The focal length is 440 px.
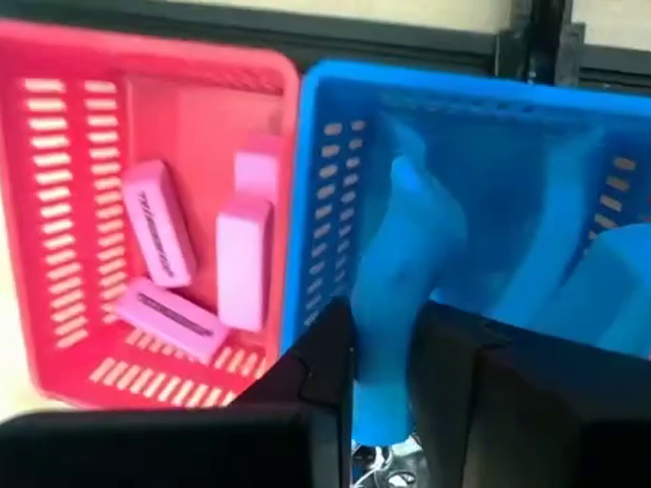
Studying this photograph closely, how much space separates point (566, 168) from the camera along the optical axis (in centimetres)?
15.8

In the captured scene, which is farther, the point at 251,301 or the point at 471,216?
the point at 251,301

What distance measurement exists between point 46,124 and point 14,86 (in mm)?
17

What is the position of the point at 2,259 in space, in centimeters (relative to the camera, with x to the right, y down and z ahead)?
(-18.7, 0.9, 25.9)

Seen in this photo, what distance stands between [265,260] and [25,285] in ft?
0.32

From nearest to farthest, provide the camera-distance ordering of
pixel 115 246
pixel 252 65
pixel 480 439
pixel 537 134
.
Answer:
pixel 480 439 → pixel 252 65 → pixel 537 134 → pixel 115 246

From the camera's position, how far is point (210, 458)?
37 mm

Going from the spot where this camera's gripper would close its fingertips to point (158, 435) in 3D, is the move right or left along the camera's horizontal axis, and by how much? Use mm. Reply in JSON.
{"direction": "left", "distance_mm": 27}

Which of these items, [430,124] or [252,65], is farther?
[430,124]

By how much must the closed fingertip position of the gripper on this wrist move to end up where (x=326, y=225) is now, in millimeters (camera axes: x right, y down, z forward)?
(-13, -24, 48)

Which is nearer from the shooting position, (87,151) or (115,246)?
(87,151)

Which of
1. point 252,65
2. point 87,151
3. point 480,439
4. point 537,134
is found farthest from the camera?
point 87,151

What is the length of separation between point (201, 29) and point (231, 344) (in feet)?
0.47

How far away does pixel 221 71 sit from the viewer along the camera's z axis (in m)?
0.14

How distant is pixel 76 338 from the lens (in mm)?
209

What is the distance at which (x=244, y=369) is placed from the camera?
0.21 m

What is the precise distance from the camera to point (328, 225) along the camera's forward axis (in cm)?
15.8

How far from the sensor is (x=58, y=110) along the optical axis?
0.17m

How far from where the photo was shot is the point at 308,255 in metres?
0.15

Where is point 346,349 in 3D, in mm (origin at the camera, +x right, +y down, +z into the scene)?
(4, 18, 77)

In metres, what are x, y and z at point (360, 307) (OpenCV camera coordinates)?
(0.008, 0.014, 0.095)

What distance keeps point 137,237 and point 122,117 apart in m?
0.06

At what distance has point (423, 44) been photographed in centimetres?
15.2

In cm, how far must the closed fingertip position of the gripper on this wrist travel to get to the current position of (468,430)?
4.6

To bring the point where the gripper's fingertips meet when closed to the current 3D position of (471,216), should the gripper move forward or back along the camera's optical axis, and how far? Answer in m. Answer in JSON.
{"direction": "forward", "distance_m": 0.066}

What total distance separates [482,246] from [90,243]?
0.567 feet

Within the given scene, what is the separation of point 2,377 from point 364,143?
0.943 feet
